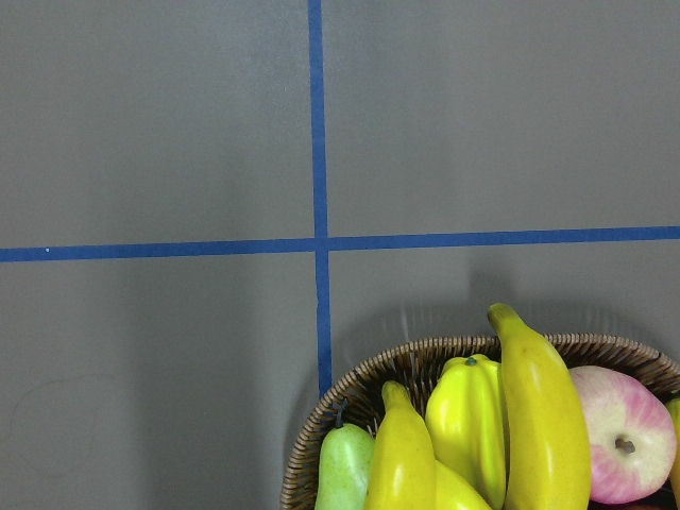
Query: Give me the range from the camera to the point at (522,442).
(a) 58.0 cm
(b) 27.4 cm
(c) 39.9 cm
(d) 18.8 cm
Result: (b)
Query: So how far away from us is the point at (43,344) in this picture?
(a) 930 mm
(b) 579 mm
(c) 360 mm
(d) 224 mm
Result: (c)
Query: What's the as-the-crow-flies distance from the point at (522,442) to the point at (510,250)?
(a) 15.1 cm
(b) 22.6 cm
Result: (a)
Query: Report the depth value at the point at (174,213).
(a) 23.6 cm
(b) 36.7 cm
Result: (b)
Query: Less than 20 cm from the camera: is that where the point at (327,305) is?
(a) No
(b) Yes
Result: (a)
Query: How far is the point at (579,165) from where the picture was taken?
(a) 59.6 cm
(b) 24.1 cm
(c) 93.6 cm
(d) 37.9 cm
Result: (d)
